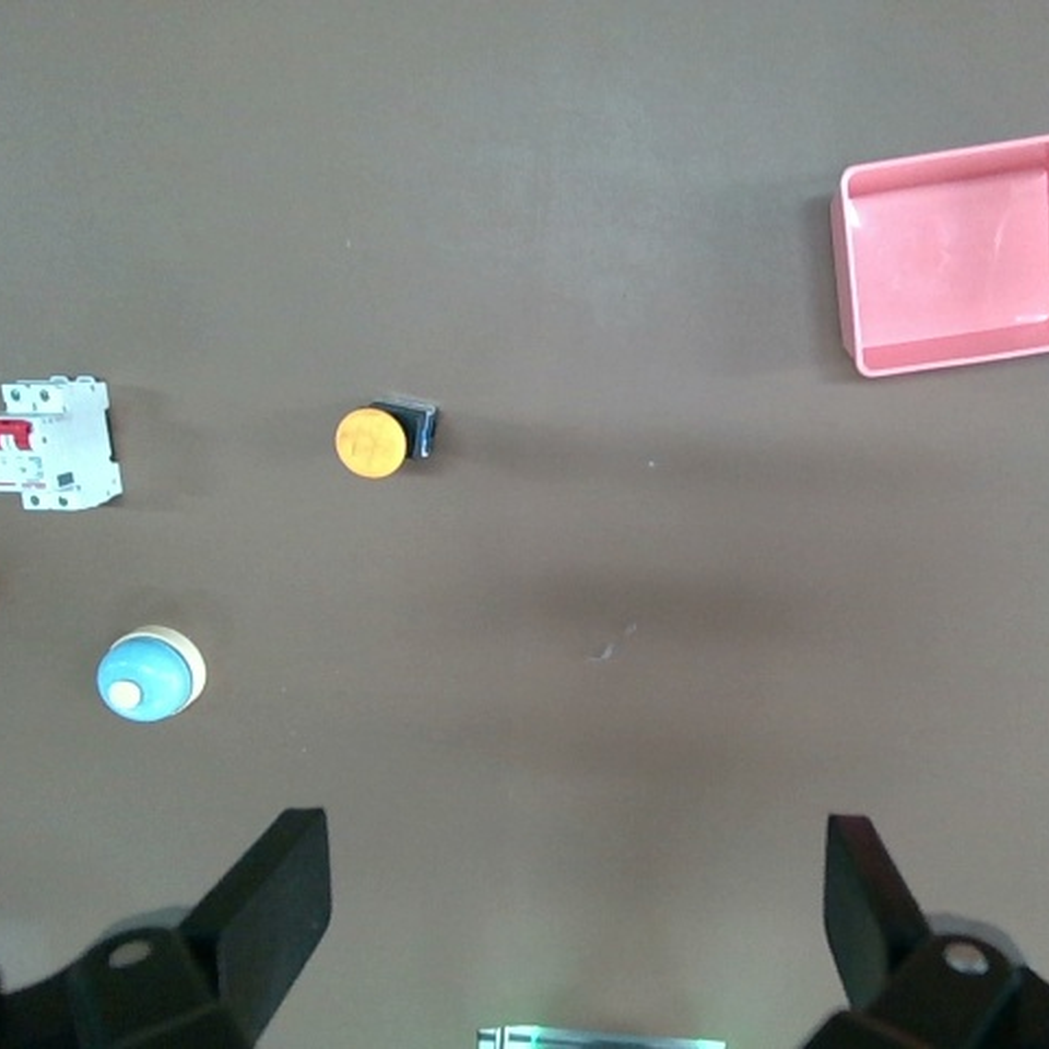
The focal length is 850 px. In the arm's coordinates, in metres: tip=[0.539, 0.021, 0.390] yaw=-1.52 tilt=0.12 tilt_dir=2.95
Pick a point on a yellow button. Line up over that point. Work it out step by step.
Yellow button: at (370, 442)
Going straight down, the gripper lands at: (636, 477)
Offset right in the image ≈ -0.142 m
Offset up in the image ≈ 0.034 m
Image right, in the arm's axes = (cos(yaw), sin(yaw)) = (cos(-1.52), sin(-1.52)) = (0.051, -0.999)
Image up, in the arm's axes = (-sin(yaw), cos(yaw)) = (0.999, 0.051)
Move = offset right * image right + offset up * image up = -0.142 * (0.051, -0.999) + 0.034 * (0.999, 0.051) = (0.027, 0.144) m
Target = tip + move = (0.539, 0.021) + (0.027, 0.144) = (0.566, 0.165) m
Distance to move = sqrt(0.027^2 + 0.144^2) = 0.147 m
Lined up before the move (within 0.02 m)? 0.147 >= 0.02, so no
